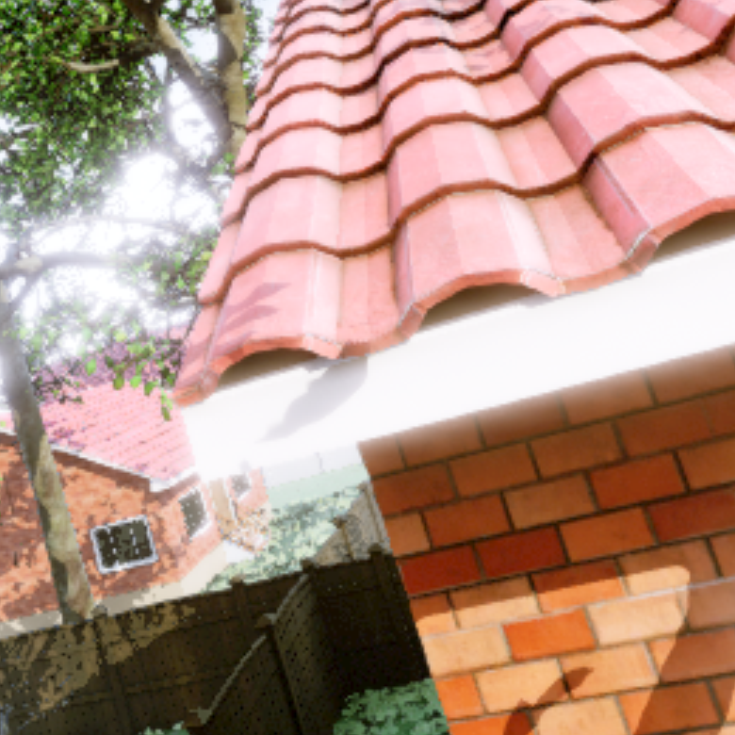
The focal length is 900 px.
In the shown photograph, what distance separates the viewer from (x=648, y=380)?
2.88m

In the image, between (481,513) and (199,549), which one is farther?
(199,549)

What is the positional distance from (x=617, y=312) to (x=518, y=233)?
314 millimetres

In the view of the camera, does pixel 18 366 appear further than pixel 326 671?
Yes

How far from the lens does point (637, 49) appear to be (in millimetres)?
3027

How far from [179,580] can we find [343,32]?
25.5 meters

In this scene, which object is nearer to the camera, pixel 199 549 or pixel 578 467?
pixel 578 467

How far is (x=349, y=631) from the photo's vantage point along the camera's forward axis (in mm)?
18661

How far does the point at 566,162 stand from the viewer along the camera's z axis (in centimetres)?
267

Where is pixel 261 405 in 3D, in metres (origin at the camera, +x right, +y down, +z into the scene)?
(-0.29, 0.09, 2.42)

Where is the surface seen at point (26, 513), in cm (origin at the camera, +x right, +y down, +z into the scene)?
(-1098, 457, 2891)

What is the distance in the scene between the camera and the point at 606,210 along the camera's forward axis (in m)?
2.40

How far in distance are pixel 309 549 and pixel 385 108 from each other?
27.9 metres

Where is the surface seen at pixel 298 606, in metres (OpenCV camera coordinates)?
(-1.39, 4.16, 17.43)

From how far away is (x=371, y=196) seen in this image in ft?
9.88

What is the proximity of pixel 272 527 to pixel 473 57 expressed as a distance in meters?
33.8

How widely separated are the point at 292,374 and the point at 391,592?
1647 centimetres

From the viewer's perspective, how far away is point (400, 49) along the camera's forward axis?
3860mm

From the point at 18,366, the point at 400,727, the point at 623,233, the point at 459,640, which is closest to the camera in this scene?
the point at 623,233

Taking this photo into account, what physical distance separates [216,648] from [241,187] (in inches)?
672

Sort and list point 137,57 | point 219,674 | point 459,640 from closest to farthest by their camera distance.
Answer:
point 459,640 → point 137,57 → point 219,674

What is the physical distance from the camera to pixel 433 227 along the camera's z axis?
8.19ft

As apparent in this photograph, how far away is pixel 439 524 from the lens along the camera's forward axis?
3.03 metres
